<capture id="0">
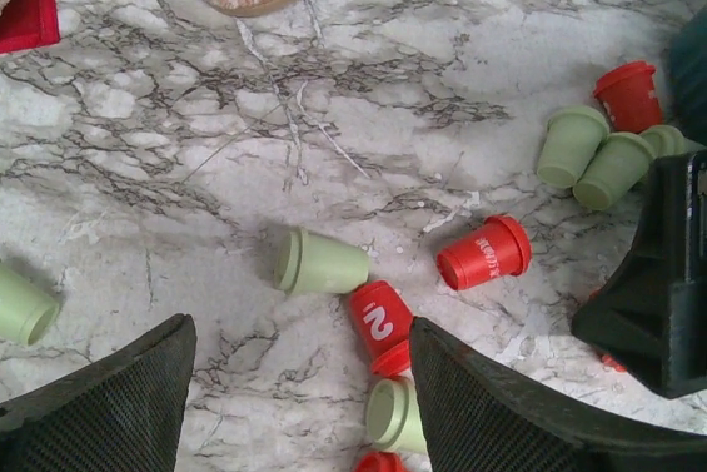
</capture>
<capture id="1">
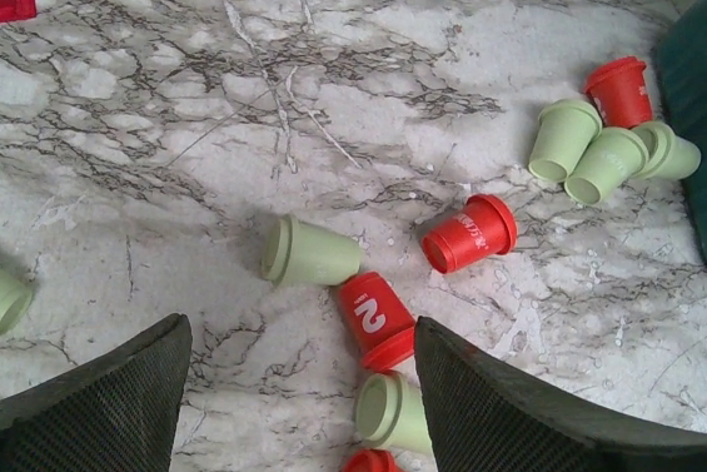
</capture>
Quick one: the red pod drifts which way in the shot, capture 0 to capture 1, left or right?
left

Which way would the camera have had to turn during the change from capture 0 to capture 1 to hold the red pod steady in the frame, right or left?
left

